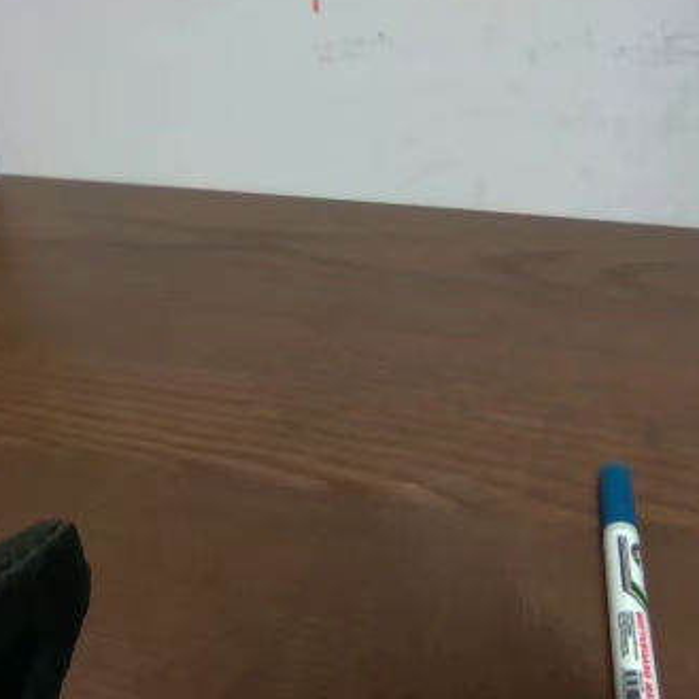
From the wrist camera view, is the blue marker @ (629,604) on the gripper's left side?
Nope.

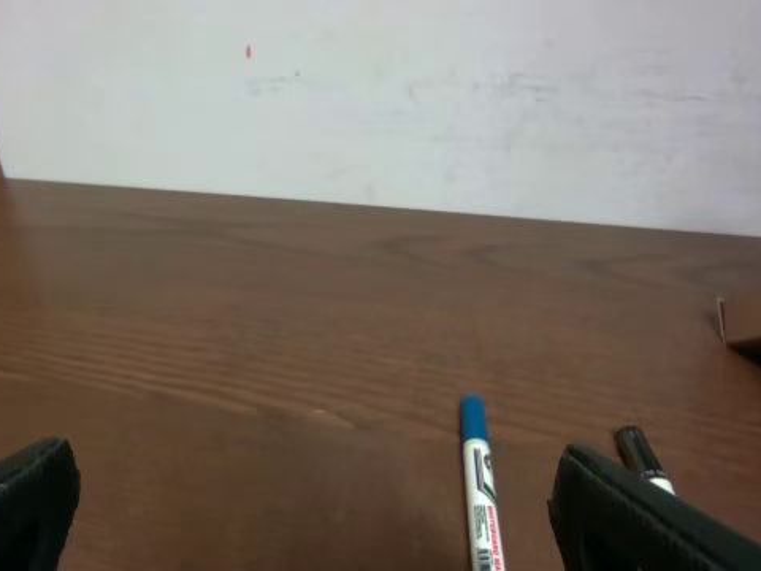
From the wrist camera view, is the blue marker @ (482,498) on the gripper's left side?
Nope.

